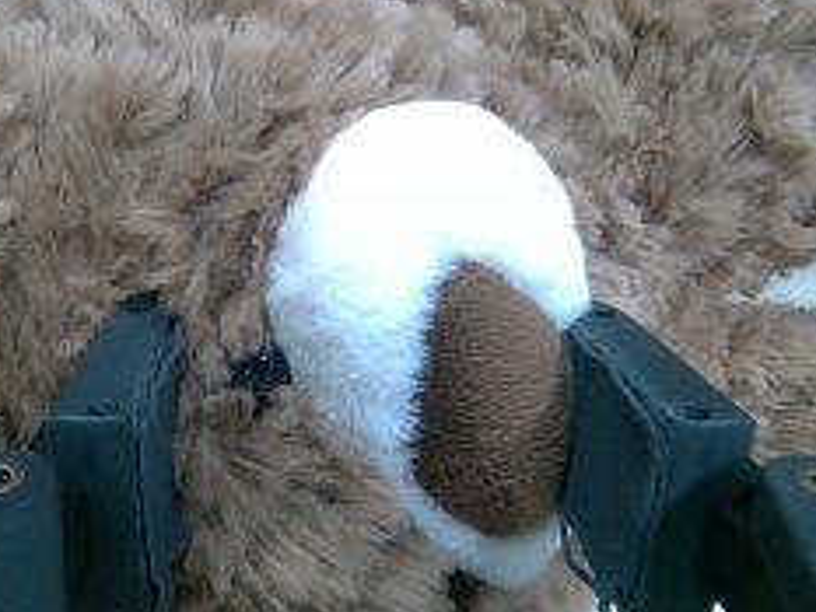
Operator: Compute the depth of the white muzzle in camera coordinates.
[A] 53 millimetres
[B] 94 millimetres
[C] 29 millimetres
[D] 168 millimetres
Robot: B
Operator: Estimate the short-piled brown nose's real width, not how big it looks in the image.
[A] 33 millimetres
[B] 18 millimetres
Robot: B
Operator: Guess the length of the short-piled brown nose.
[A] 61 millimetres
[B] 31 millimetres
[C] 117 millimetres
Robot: B
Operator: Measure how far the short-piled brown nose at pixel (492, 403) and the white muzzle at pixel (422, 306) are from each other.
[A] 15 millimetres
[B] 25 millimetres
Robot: A
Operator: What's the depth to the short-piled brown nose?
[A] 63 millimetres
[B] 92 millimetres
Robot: B
